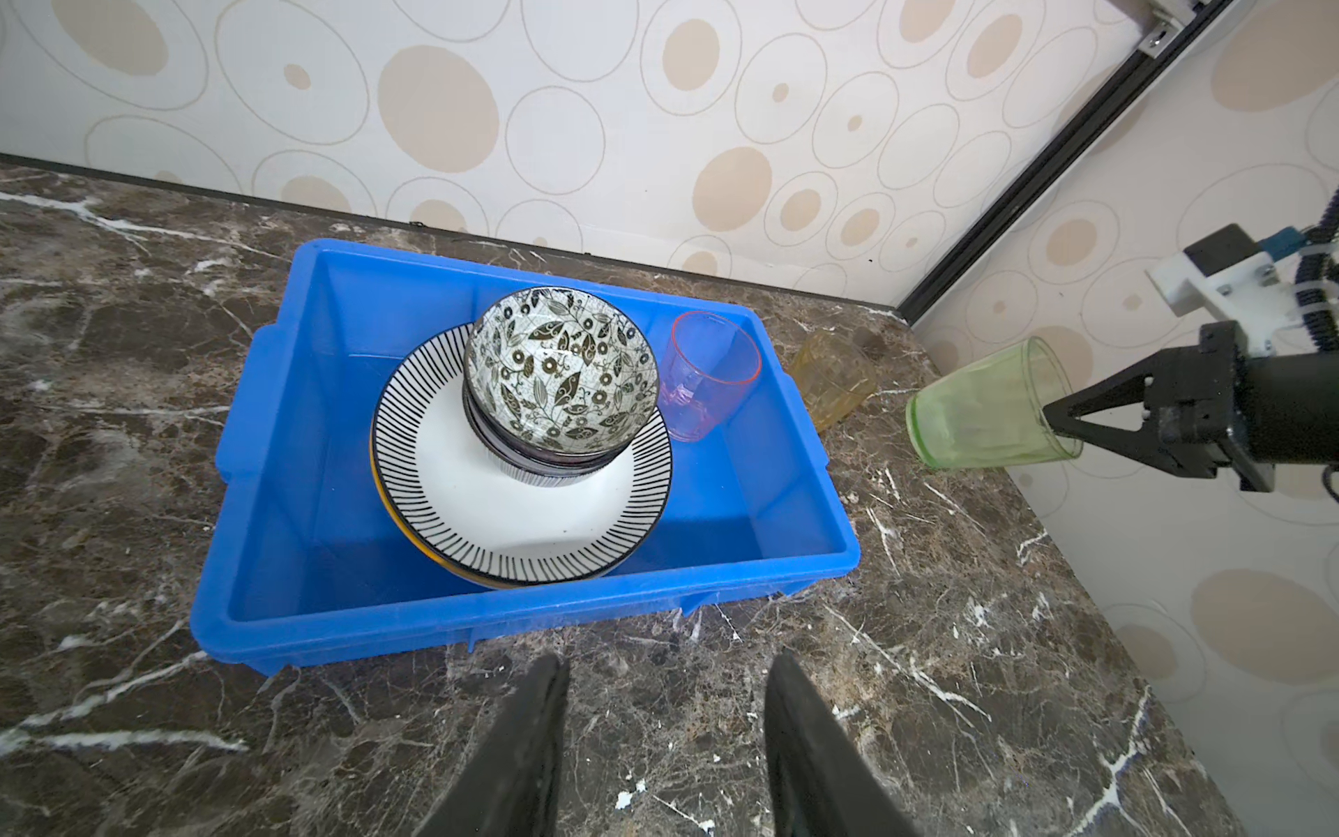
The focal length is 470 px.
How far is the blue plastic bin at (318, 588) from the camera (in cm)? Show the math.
Actual span ~ 37.6 cm
Edges: (217, 468), (795, 388)
Apparent span = sqrt((795 - 217)**2 + (468 - 388)**2) = 584 px
Distance from the camera = focal length * actual span / apparent span = 470 * 37.6 / 584 = 30.3 cm
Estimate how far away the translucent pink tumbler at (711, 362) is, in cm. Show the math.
Actual span ~ 11.4 cm
Edges: (688, 442), (725, 319)
Apparent span = sqrt((725 - 688)**2 + (442 - 319)**2) = 128 px
Distance from the camera = focal length * actual span / apparent span = 470 * 11.4 / 128 = 41.9 cm
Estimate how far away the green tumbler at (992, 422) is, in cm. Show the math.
Actual span ~ 7.6 cm
Edges: (979, 360), (1001, 465)
Apparent span = sqrt((1001 - 979)**2 + (465 - 360)**2) = 107 px
Distance from the camera = focal length * actual span / apparent span = 470 * 7.6 / 107 = 33.4 cm
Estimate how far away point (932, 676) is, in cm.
41.8
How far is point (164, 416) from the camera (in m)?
0.31
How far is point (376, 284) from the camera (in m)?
0.34
